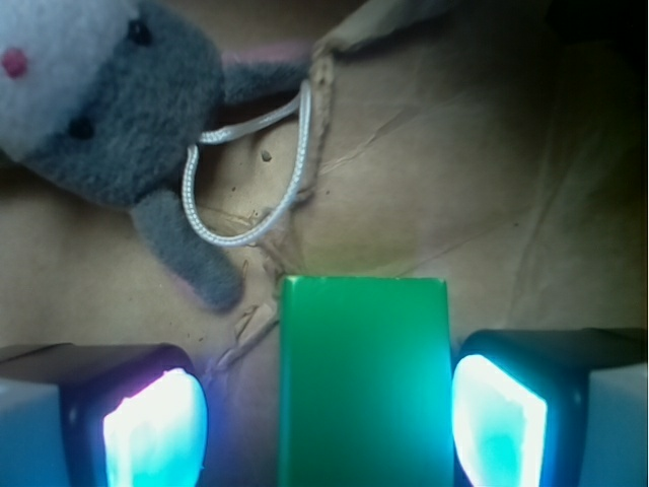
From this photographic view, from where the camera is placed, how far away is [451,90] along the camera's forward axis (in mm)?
71

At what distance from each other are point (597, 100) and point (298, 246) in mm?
74

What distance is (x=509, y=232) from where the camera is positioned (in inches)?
2.70

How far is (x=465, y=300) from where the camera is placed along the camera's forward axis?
0.221 feet

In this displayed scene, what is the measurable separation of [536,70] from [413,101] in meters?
0.031

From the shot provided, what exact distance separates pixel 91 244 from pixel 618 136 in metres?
0.119

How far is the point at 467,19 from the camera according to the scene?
7.1 cm

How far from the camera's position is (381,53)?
0.068 meters

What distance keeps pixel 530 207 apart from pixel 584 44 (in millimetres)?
43

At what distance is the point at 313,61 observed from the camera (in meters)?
0.069

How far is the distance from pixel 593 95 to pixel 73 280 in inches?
4.86

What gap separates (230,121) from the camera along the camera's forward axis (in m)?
0.071

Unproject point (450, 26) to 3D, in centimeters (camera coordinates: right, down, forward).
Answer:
(3.1, -4.9, 7.0)

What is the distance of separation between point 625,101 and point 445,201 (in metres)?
0.047

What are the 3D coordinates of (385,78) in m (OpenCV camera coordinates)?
(0.016, -0.036, 0.069)

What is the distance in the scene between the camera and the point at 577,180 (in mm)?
67

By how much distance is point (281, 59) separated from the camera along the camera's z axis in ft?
0.223

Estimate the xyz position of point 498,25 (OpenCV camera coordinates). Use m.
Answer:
(0.044, -0.051, 0.072)
